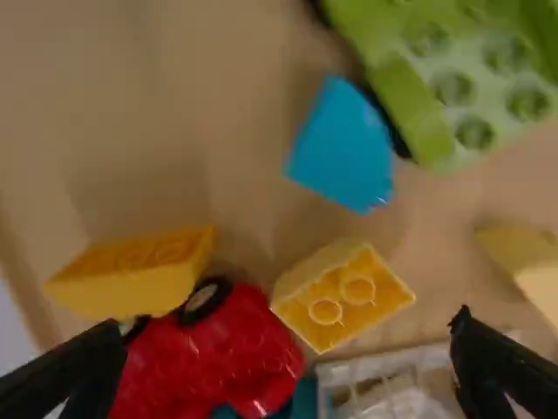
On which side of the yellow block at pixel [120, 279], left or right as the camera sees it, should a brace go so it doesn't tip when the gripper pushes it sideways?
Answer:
left
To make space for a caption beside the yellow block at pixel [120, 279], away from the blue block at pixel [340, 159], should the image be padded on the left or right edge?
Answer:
left
